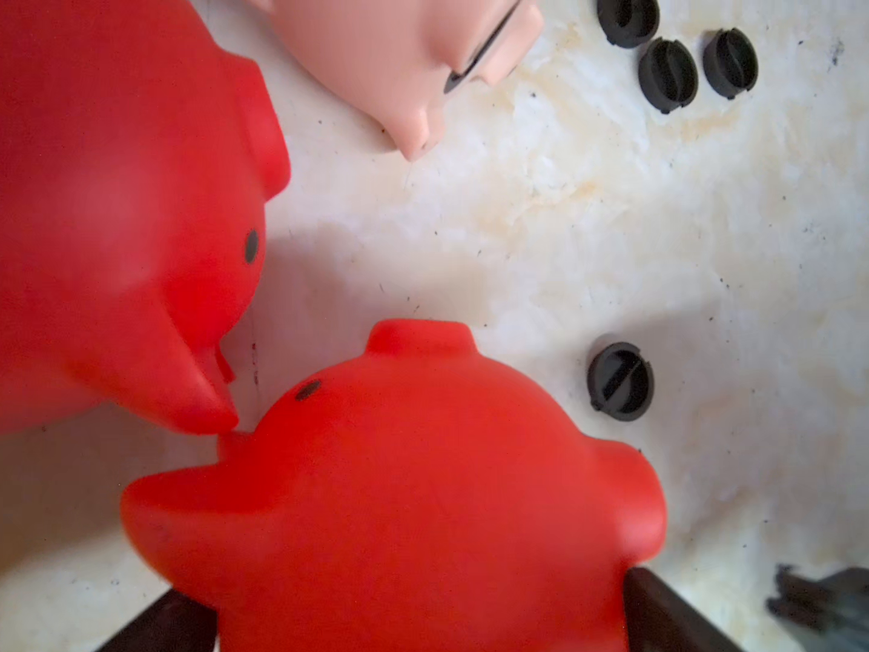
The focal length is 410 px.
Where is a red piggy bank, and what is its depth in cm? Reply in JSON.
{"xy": [407, 541], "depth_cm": 7.3}
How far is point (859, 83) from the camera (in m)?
0.277
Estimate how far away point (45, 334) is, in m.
0.067
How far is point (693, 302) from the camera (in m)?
0.221
